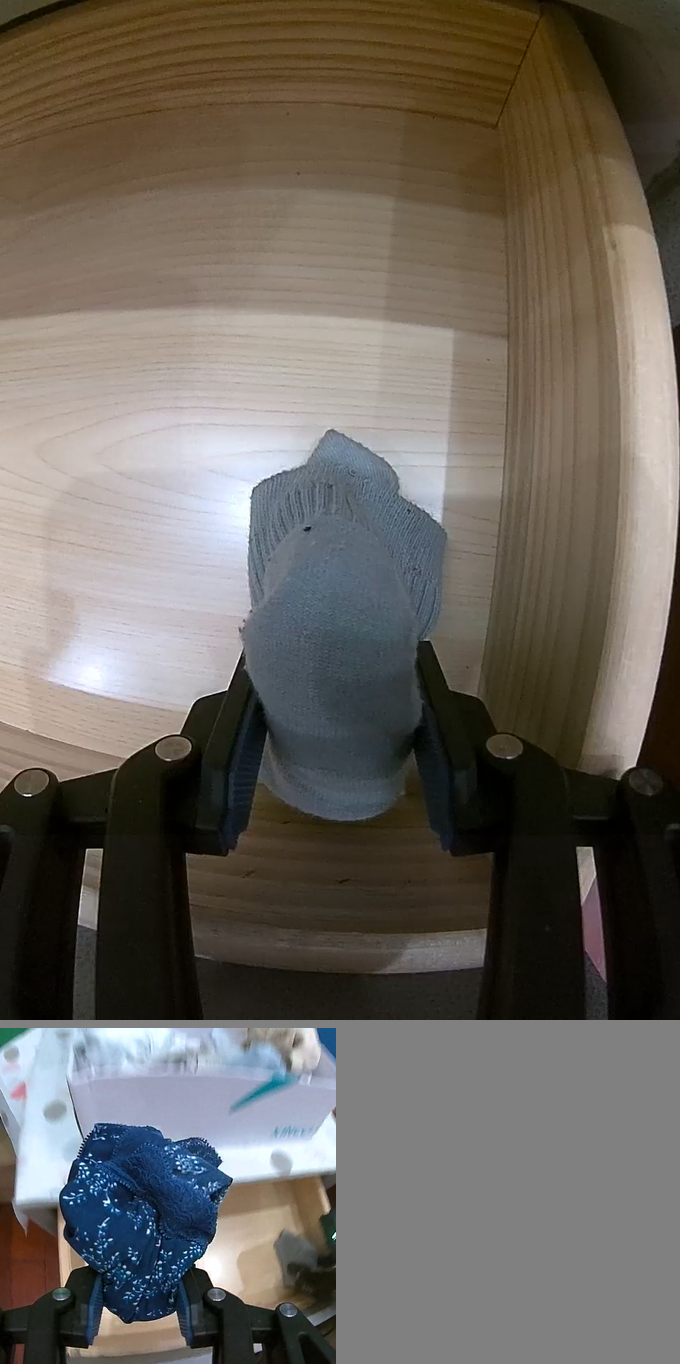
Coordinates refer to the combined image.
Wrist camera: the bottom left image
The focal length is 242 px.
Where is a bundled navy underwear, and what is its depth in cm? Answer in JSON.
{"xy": [142, 1218], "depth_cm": 8.6}
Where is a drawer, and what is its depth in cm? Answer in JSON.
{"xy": [260, 1246], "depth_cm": 35.0}
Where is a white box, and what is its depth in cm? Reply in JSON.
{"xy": [205, 1096], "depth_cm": 18.4}
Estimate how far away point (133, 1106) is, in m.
0.187
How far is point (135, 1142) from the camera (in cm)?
9.3
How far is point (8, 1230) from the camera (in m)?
0.665
